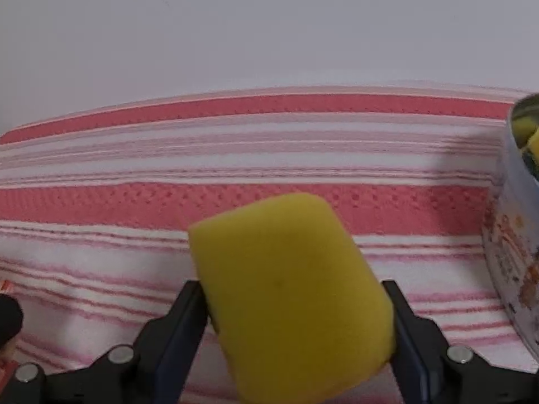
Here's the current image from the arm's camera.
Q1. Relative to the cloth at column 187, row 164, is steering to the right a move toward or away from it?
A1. Away from.

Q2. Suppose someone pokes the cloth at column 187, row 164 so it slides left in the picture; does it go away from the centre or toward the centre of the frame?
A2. Away from the centre.

